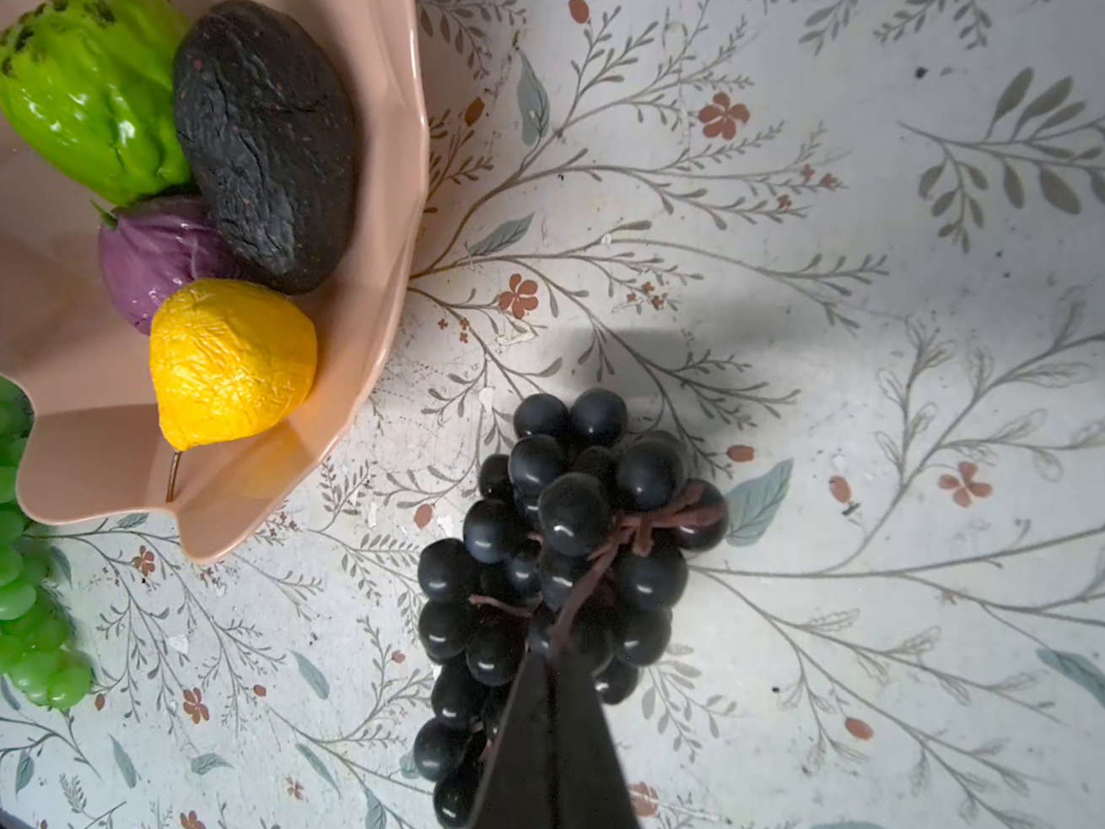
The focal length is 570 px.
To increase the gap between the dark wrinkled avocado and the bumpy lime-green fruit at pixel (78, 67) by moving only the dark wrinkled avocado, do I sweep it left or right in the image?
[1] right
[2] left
[1]
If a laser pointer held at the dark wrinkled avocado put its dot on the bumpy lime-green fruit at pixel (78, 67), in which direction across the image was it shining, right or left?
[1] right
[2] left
[2]
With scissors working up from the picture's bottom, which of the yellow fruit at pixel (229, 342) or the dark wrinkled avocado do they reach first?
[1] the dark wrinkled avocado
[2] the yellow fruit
[2]
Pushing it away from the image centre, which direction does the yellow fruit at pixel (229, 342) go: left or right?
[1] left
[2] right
[1]
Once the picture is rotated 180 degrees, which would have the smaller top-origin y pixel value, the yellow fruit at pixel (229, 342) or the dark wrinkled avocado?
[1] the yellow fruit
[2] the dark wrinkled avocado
[1]
